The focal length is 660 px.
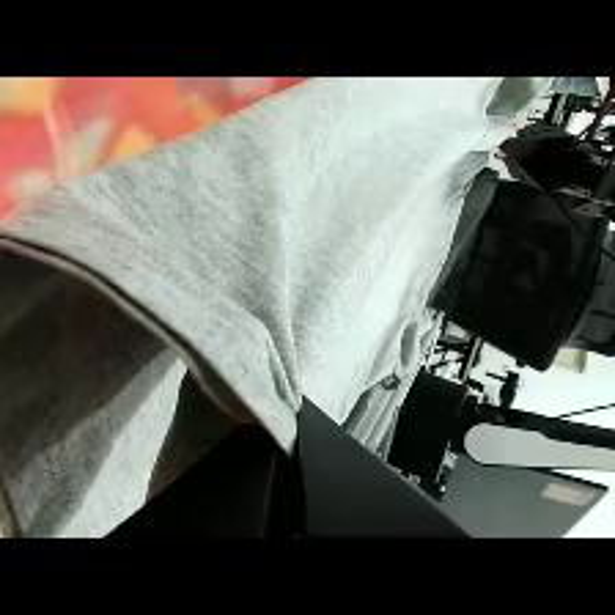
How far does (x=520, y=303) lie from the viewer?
1.77m

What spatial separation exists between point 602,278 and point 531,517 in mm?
724

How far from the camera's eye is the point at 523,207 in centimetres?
175.8

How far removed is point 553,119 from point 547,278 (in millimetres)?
1062

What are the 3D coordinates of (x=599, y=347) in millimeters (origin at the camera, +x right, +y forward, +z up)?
(836, 1757, -78)

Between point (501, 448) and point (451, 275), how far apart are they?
37.4cm

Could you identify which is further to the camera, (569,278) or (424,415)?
(569,278)

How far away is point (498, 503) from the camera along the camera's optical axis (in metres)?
1.93

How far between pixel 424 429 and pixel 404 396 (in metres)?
0.05

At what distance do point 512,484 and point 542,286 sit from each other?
21.50 inches

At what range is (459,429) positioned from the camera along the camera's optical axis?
2.762 ft

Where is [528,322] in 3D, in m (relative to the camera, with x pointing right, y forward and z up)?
(0.646, 1.760, -0.012)

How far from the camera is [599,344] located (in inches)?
68.95

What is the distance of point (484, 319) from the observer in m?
1.82

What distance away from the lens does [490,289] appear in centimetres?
180.9

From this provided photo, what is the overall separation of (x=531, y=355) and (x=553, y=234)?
324mm

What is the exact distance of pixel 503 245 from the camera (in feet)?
5.86

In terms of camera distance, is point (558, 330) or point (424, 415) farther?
point (558, 330)

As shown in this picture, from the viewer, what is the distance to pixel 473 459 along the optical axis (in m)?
0.83

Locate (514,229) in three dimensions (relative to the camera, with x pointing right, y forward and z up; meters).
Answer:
(0.613, 1.770, 0.239)

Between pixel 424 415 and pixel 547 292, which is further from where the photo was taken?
pixel 547 292
